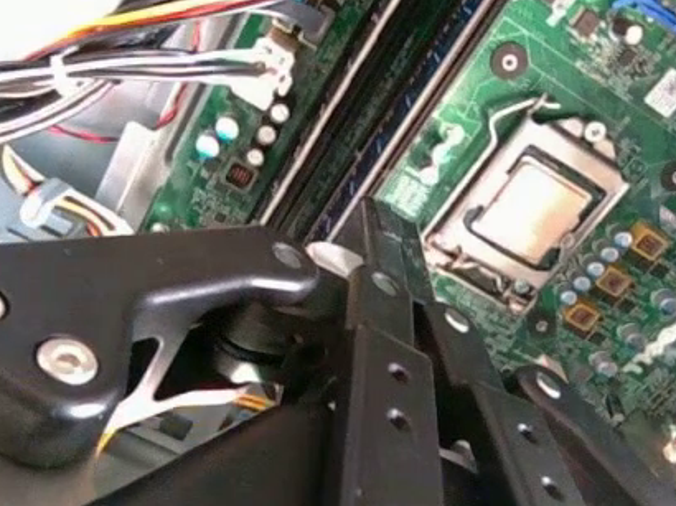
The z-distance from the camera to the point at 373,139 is 22 cm.
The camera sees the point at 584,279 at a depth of 25 cm.
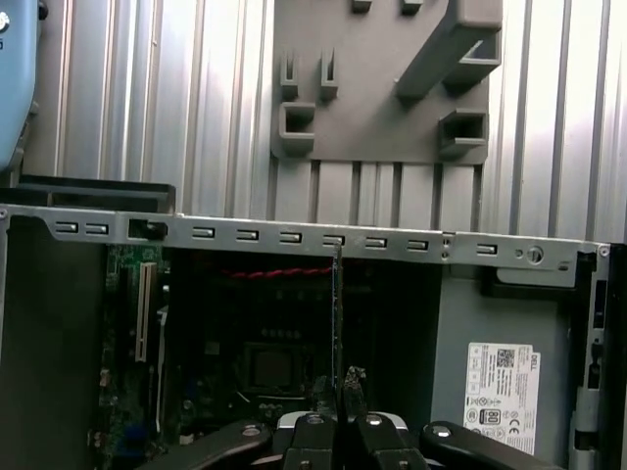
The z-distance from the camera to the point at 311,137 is 33 cm.
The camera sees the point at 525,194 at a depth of 38 cm.
